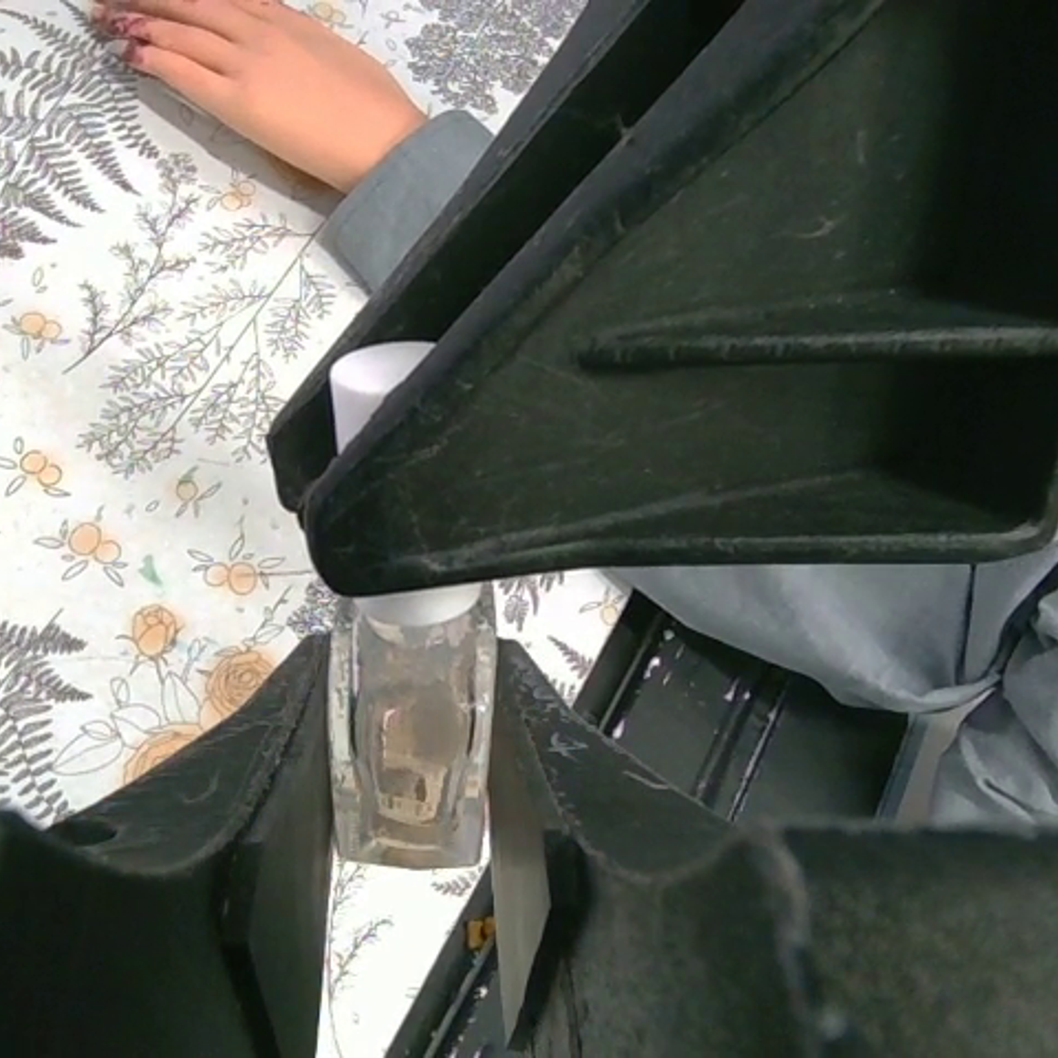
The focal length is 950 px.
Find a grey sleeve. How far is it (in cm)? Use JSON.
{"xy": [391, 208], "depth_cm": 40.0}
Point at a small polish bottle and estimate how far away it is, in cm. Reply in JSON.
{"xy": [417, 638], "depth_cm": 11.4}
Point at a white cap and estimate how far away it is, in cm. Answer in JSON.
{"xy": [364, 373], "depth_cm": 10.4}
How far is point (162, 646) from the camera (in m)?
0.35
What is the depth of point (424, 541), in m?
0.10
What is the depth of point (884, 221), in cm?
9.4
